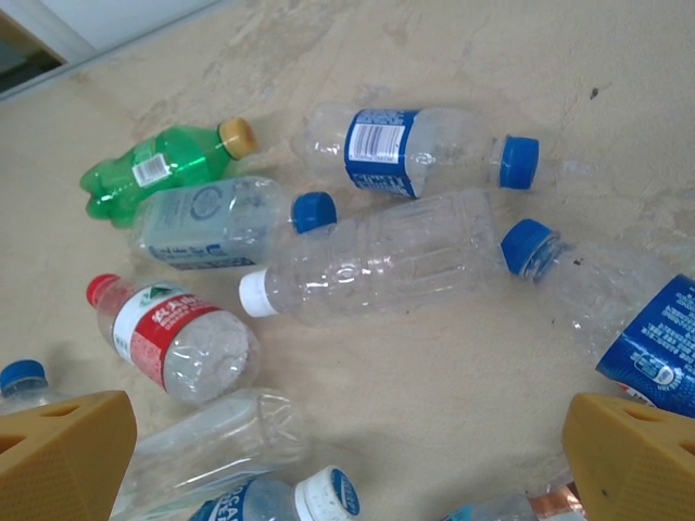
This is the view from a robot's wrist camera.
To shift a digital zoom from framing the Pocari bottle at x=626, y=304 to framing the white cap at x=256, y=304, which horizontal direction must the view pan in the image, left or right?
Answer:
Left.
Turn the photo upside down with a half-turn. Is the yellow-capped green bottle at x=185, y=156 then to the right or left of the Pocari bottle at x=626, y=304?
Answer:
Right.
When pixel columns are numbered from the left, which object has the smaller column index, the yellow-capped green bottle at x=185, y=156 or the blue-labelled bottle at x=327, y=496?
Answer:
The yellow-capped green bottle.
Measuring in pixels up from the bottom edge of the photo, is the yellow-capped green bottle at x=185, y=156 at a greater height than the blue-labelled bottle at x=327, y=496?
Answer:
Yes.
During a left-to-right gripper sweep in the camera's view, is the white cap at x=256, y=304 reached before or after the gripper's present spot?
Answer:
Before.
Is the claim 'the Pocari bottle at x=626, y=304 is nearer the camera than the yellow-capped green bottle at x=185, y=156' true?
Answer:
Yes.
